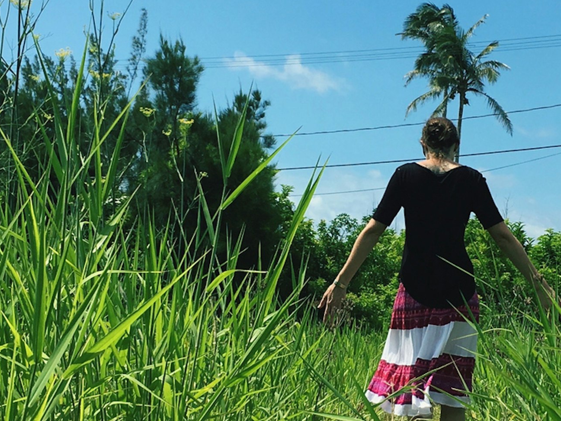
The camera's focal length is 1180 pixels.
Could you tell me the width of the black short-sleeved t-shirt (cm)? Around 52 cm.
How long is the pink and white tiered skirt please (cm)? Around 56 cm.
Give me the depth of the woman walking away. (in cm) Around 478 cm.
